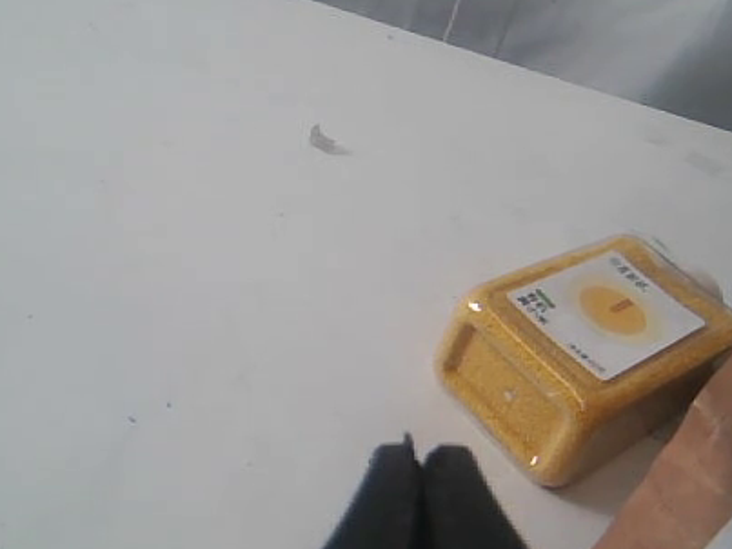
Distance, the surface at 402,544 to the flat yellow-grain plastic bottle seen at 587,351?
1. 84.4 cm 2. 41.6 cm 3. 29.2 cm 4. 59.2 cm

3. 29.2 cm

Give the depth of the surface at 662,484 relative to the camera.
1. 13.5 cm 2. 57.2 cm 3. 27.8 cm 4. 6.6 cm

3. 27.8 cm

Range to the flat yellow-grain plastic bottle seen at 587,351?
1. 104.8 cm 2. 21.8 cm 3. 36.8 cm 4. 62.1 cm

3. 36.8 cm

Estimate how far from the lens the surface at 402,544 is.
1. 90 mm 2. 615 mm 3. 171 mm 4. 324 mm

1. 90 mm

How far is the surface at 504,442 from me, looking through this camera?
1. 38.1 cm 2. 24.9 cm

1. 38.1 cm

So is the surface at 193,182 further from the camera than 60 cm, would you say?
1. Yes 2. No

2. No

